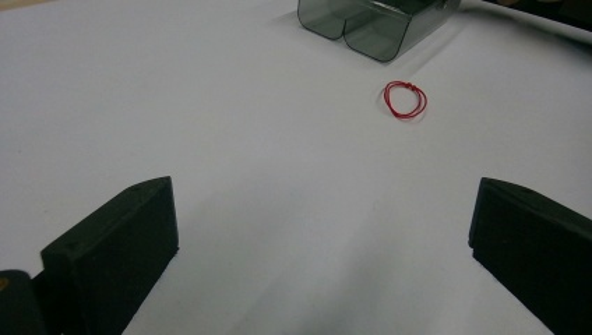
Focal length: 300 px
Q1. What is the depth value of the box at pixel (370, 27) in mm? Return JSON.
A1. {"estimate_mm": 289}

Q2. Could you work out the distance between the box at pixel (370, 27) and point (391, 63) in mm? Return JSON.
A2. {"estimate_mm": 41}

Q3. Find the distance between point (469, 133) and the camera. (Unit: mm) Return JSON.
A3. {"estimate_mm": 240}

Q4. Give an estimate of the distance between point (175, 165) and point (76, 34). (Unit: mm) Return JSON.
A4. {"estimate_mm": 199}

Q5. Is point (383, 306) farther from the camera than point (175, 165), or is it the other way around? Return JSON.
A5. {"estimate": "point (175, 165)"}

Q6. Report the depth value at point (76, 34). (Unit: mm) Return JSON.
A6. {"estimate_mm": 276}

Q7. what is distance of point (324, 217) to the camera
(Unit: mm) Return JSON.
A7. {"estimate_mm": 171}

